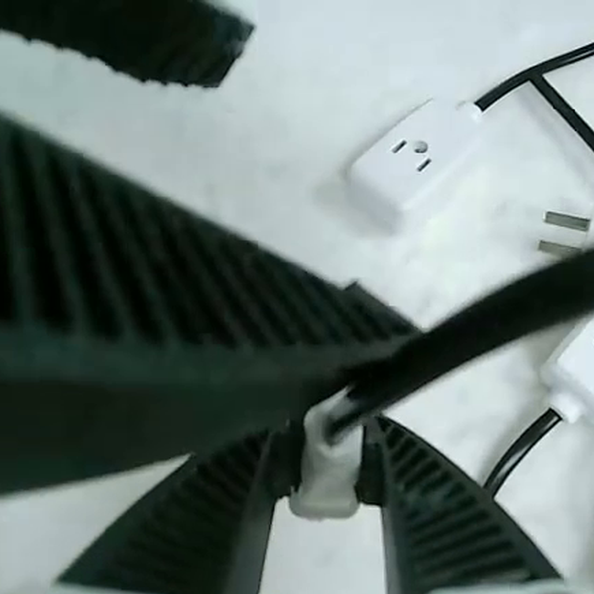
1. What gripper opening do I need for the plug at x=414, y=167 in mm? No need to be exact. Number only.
33
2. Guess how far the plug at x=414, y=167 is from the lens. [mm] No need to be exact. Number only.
223
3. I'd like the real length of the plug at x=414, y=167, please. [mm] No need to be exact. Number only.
57
